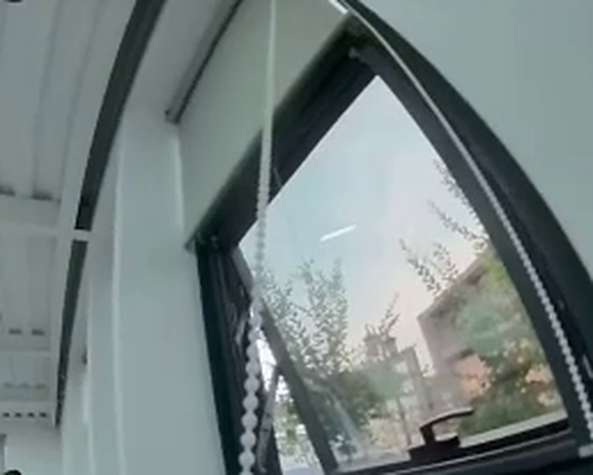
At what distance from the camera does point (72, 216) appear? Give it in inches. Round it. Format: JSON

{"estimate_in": 72}

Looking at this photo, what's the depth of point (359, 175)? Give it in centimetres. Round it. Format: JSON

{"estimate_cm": 82}

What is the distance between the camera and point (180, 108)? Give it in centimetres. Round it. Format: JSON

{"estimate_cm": 140}

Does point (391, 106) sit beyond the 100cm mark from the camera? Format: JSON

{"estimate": false}

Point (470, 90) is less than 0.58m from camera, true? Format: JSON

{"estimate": true}

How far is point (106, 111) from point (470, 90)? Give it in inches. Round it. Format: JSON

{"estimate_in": 63}

